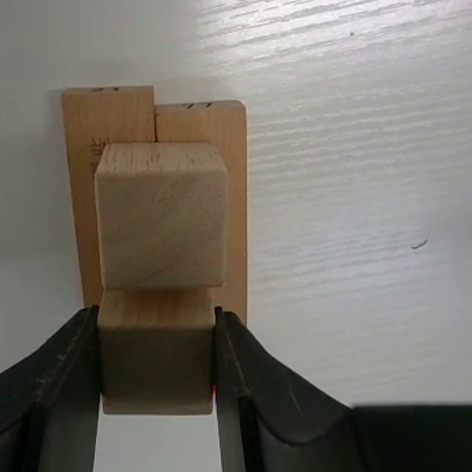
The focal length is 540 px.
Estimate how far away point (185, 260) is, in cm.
12.8
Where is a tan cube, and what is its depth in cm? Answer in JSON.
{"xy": [159, 191], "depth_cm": 12.0}
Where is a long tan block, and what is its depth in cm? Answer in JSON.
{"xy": [102, 115], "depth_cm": 14.5}
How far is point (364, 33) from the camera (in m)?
0.15
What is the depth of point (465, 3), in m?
0.15
